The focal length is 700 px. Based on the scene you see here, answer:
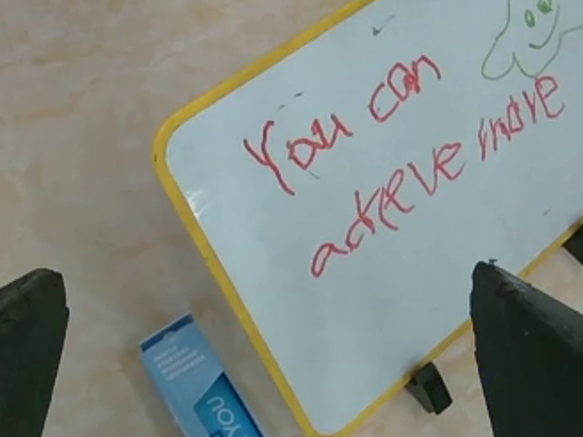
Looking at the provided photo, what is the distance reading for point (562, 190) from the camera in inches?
17.51

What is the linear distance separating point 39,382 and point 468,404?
343 millimetres

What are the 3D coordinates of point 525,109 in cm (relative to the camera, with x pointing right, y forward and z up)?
(13.6, 40.8, 6.4)

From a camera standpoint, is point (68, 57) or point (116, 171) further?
point (68, 57)

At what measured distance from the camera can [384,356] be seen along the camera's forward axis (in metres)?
0.397

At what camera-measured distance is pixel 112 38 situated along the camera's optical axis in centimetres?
53.8

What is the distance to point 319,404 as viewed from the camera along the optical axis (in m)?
0.380

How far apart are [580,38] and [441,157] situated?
0.403 ft

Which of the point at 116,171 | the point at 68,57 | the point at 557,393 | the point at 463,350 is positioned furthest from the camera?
the point at 68,57

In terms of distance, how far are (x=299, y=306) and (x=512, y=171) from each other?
15.8 cm

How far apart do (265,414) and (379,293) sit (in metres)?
0.105

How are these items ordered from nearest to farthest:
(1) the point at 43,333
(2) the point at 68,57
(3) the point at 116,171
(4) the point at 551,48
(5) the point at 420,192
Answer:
(1) the point at 43,333, (5) the point at 420,192, (4) the point at 551,48, (3) the point at 116,171, (2) the point at 68,57

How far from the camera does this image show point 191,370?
0.397m

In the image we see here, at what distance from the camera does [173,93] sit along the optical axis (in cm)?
51.7

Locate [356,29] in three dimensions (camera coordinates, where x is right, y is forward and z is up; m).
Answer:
(0.031, 0.333, 0.091)

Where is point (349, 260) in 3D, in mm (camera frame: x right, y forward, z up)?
(30, 366, -21)

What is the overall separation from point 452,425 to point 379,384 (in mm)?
58

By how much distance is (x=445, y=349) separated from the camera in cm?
44.0

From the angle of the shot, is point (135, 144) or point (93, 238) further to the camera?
point (135, 144)

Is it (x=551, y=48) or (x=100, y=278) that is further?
(x=100, y=278)

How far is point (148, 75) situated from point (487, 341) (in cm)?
43.3

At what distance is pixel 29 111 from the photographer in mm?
505

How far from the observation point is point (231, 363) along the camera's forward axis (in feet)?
1.412
